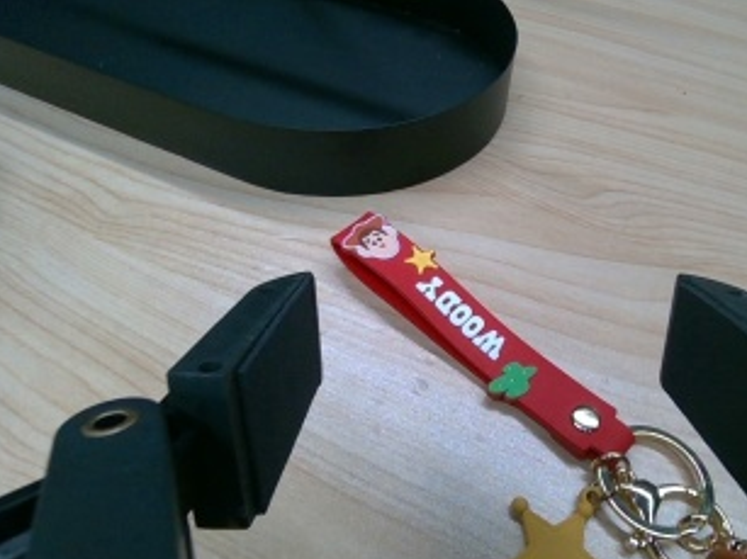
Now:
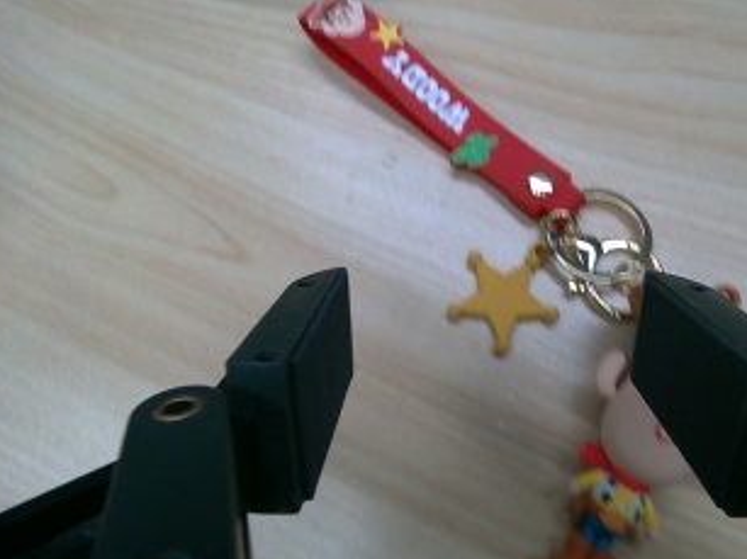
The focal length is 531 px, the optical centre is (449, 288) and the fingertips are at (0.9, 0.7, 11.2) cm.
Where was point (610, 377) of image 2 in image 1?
out of view
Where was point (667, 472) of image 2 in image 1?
out of view
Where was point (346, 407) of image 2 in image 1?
out of view
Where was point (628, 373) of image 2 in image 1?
out of view
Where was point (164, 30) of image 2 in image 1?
[189, 241]
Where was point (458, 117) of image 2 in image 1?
[493, 345]
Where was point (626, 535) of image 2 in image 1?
out of view
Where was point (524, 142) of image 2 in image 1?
[564, 373]
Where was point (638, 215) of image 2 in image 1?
[691, 454]
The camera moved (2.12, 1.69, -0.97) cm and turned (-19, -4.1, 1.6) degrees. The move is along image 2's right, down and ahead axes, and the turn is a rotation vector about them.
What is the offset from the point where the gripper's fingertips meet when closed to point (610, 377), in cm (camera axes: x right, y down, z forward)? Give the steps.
Same point in image 1: out of view, so can't triangulate
Estimated depth ≈ 12.7 cm
Right of the camera = (x − centre x) × depth ÷ focal length = (610 − 449) × 12.7 ÷ 531 = 3.9 cm
Down from the camera = (y − centre y) × depth ÷ focal length = (377 − 288) × 12.7 ÷ 531 = 2.1 cm
Offset = (right, down, depth) − fingertips = (3.9, 2.1, 12.7) − (0.9, 0.7, 11.2) = (3.0, 1.4, 1.5) cm
If I closed now, would that point be between the fingertips? no
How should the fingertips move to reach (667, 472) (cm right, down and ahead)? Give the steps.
Same point in image 1: out of view, so can't triangulate
Estimated depth ≈ 11.9 cm
Right of the camera = (x − centre x) × depth ÷ focal length = (667 − 449) × 11.9 ÷ 531 = 4.9 cm
Down from the camera = (y − centre y) × depth ÷ focal length = (472 − 288) × 11.9 ÷ 531 = 4.1 cm
Offset = (right, down, depth) − fingertips = (4.9, 4.1, 11.9) − (0.9, 0.7, 11.2) = (4.0, 3.4, 0.7) cm
If I closed now, would that point be between the fingertips? no
